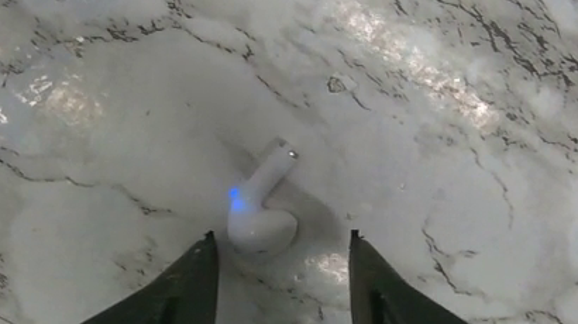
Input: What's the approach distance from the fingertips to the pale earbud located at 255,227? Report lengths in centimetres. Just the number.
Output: 0.9
